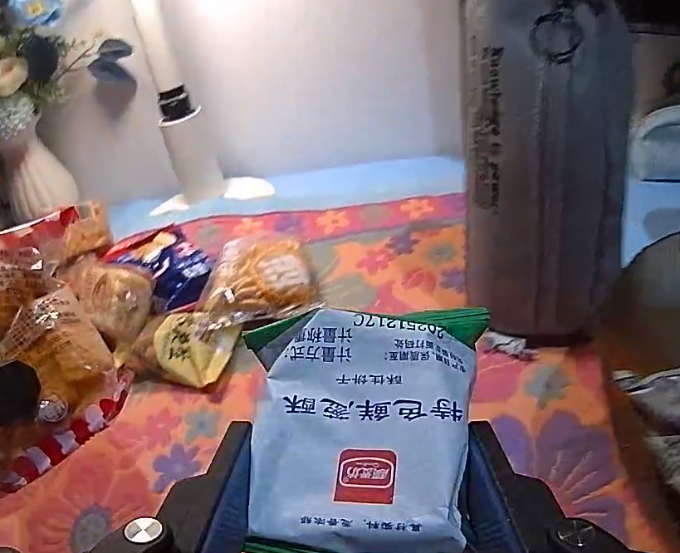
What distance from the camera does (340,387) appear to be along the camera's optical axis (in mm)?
115

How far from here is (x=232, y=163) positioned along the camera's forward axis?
1.964ft

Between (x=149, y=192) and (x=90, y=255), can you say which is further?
(x=149, y=192)

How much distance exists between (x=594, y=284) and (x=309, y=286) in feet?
0.626

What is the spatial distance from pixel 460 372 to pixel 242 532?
0.201ft

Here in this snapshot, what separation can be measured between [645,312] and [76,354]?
26.4cm

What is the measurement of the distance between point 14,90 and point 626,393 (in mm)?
606

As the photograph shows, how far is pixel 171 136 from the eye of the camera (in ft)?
1.633

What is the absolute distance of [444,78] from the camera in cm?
51.5

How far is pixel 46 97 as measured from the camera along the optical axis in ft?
1.617

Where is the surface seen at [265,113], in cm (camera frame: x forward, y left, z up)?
(55.9, 8.6, 18.7)

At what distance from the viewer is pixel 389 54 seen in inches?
19.95

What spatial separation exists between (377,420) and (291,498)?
0.026 m

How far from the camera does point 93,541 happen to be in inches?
9.30

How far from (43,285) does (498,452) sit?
0.172m

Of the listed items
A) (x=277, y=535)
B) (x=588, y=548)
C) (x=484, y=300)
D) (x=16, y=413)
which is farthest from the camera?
(x=484, y=300)

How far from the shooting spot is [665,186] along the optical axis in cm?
43.8

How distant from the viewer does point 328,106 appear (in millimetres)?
550

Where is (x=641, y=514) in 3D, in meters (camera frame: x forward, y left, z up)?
(0.189, -0.141, -0.110)

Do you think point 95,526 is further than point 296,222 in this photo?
No

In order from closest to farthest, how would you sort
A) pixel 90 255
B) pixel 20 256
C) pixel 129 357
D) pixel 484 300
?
pixel 20 256, pixel 484 300, pixel 129 357, pixel 90 255

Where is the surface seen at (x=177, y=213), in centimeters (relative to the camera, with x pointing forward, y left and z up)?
(48.8, 16.2, 6.3)

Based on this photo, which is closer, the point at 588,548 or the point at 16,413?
the point at 588,548
